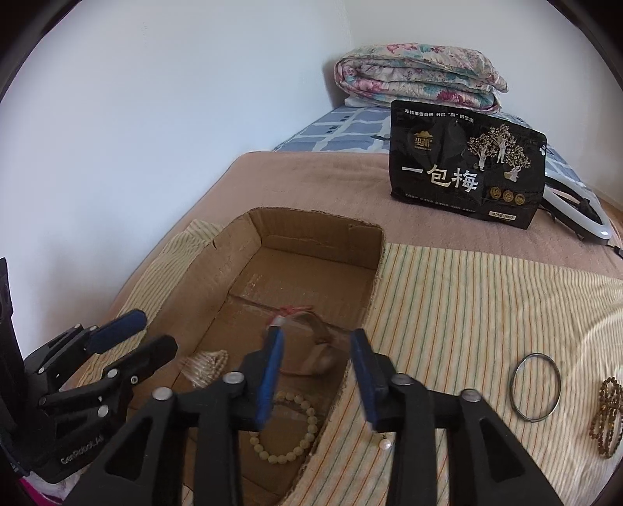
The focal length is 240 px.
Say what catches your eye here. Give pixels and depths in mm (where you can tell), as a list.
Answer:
- glossy black pouch (465, 164): 251 mm
- thin metal bangle (536, 387)
- round cream bead bracelet (290, 426)

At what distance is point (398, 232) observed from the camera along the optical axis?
0.291 meters

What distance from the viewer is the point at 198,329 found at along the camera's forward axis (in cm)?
23.2

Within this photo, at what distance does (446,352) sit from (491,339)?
0.171 feet

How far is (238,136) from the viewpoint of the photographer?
1.712 feet

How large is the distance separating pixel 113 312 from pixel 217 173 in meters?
0.380

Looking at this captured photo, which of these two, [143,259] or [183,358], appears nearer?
[183,358]

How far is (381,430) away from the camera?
0.063m

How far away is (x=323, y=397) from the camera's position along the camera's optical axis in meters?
0.176

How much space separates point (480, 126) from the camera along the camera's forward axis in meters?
0.211

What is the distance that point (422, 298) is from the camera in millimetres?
222

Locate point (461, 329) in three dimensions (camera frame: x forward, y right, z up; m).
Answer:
(0.191, 0.141, -0.056)

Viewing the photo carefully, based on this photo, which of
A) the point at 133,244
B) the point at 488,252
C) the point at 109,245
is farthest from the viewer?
the point at 133,244

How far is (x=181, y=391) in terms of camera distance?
0.193 m

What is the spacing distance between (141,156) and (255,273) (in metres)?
0.328

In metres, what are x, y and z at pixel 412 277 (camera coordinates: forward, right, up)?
(0.241, 0.106, -0.008)

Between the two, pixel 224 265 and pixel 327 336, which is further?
pixel 224 265

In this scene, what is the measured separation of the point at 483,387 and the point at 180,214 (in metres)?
0.560
